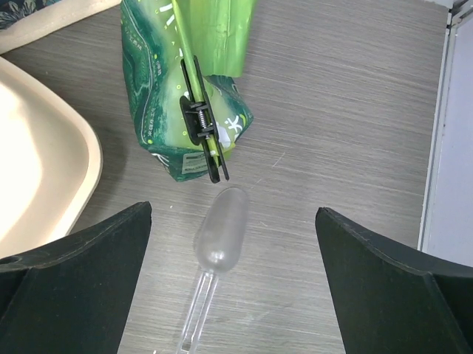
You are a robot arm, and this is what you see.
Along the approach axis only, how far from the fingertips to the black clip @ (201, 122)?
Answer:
about 0.088 m
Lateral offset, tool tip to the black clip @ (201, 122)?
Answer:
0.025 m to the left
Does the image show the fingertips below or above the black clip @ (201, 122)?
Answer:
below
